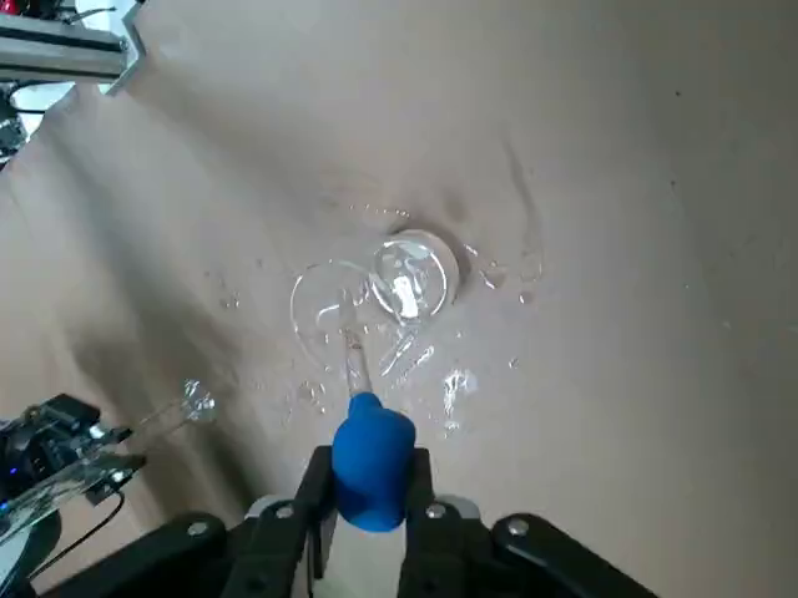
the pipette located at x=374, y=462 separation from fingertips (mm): 24
